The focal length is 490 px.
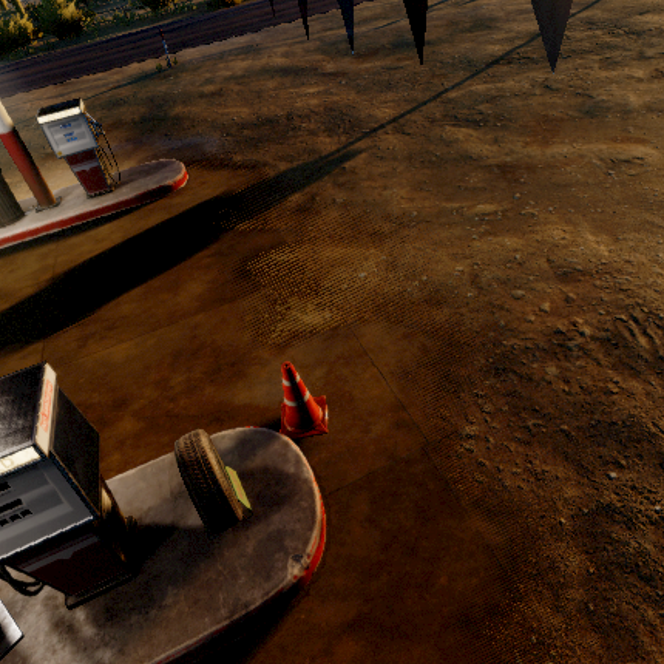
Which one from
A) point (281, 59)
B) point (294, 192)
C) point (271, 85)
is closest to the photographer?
point (294, 192)

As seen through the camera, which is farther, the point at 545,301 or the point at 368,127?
the point at 368,127

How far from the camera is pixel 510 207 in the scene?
6.48 m

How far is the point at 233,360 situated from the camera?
525 cm

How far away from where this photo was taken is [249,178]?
8.74 m

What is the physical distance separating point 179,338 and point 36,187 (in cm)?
504

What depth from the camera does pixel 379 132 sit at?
9.14 m

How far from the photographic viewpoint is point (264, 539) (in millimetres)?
3576

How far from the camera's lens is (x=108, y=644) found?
10.8 feet

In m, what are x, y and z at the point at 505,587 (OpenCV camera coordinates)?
(1.10, 1.59, 3.27)

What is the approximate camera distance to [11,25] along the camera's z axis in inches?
932

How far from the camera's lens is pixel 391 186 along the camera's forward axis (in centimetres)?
752

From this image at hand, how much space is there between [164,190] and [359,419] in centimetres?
627

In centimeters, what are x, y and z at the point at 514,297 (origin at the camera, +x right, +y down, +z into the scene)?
(195, -39, 519)

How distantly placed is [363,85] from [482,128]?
419cm

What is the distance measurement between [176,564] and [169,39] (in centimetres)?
2138

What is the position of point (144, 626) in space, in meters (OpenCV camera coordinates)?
(-1.16, 1.81, 3.32)

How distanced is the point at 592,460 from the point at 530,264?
97.2 inches

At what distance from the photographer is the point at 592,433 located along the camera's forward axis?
12.9 feet

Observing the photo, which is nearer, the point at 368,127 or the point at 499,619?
the point at 499,619

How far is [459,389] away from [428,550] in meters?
1.47

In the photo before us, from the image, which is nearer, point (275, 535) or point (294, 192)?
point (275, 535)

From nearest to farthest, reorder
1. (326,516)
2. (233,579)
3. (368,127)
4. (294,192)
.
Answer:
(233,579) < (326,516) < (294,192) < (368,127)
